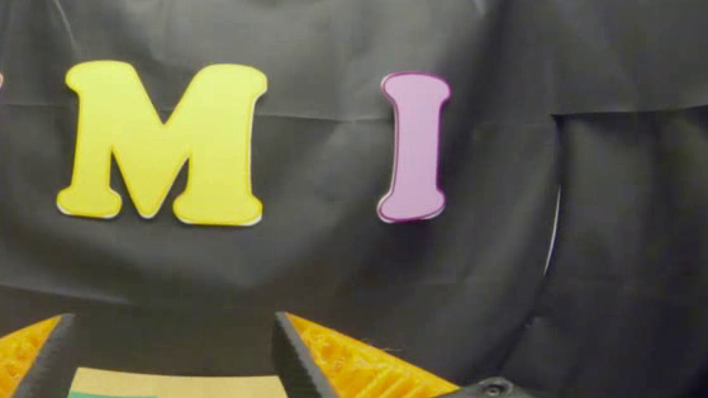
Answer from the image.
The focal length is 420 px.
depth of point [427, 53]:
80.0 centimetres.
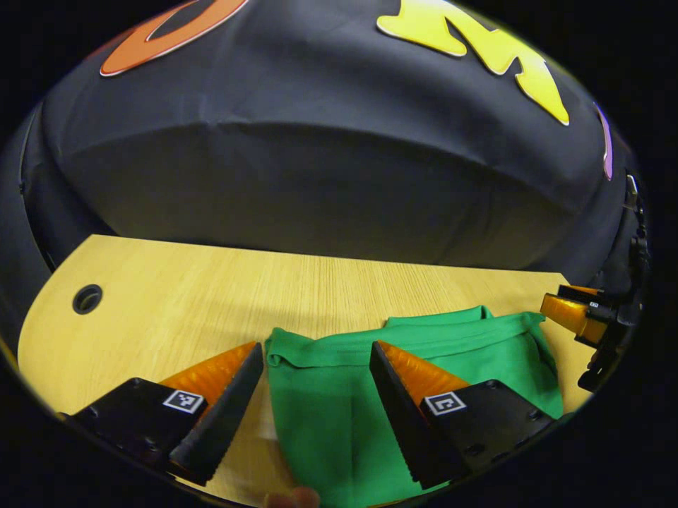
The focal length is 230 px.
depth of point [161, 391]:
5.5 centimetres.
